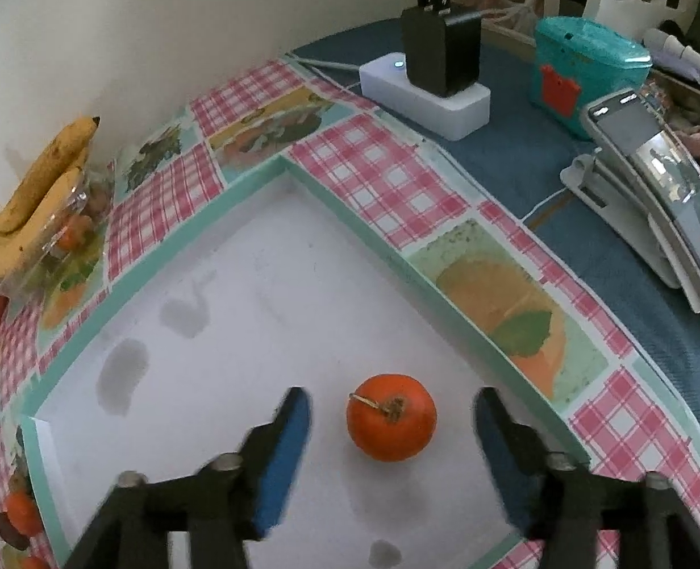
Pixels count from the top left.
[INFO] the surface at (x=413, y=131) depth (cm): 23.4
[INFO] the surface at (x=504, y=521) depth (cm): 11.5
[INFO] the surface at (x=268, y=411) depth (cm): 16.3
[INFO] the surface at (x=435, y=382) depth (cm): 15.2
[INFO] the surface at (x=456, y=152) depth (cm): 22.8
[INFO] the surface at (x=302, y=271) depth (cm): 19.8
